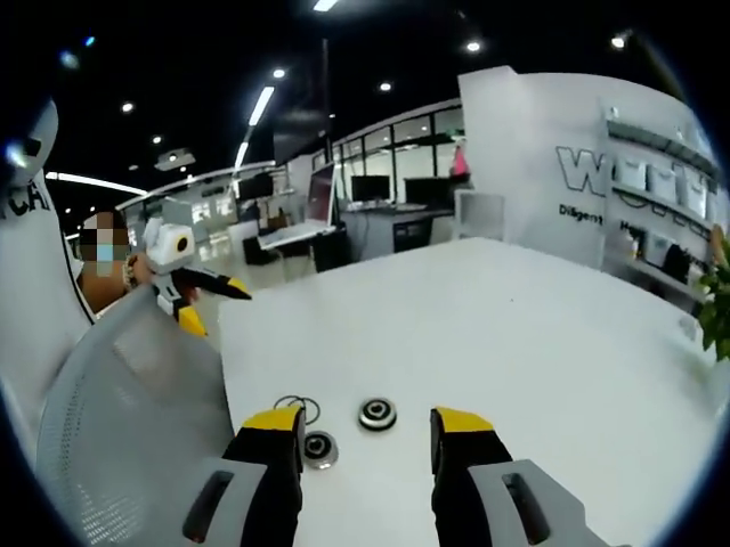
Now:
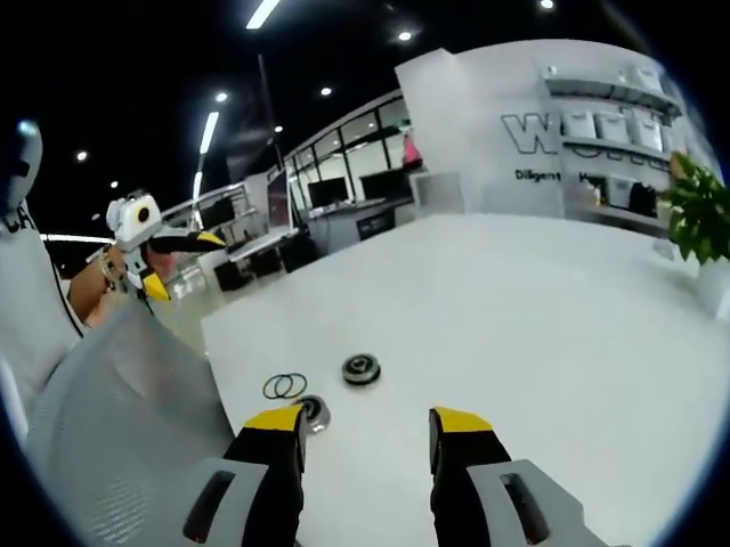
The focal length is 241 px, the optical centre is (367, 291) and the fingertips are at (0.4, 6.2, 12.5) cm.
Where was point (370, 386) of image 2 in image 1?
[384, 432]
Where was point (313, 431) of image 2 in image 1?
[319, 468]
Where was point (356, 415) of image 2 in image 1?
[367, 458]
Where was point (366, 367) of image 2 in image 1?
[383, 414]
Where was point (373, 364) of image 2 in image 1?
[390, 410]
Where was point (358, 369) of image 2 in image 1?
[375, 415]
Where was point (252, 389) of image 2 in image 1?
[262, 399]
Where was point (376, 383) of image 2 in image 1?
[391, 429]
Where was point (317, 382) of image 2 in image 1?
[330, 415]
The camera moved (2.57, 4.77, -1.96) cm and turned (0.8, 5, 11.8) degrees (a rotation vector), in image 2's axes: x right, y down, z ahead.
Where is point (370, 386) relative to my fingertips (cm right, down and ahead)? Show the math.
Match in image 1: (384, 432)
Lens distortion: too large to triangulate
Estimated depth ~ 25.5 cm
Right of the camera ~ 0.2 cm
Down from the camera ~ 10.5 cm
From the fingertips = (right, down, depth) - fingertips = (0.2, 10.5, 25.5) - (0.4, 6.2, 12.5) = (-0.2, 4.3, 13.0) cm
Would closing now pinch that exact spot? no
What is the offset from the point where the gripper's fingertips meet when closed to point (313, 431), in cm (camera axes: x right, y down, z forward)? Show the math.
Match in image 1: (319, 468)
Lens distortion: too large to triangulate
Estimated depth ~ 20.1 cm
Right of the camera ~ -5.3 cm
Down from the camera ~ 13.5 cm
From the fingertips = (right, down, depth) - fingertips = (-5.3, 13.5, 20.1) - (0.4, 6.2, 12.5) = (-5.7, 7.3, 7.6) cm
Would closing now pinch that exact spot? no
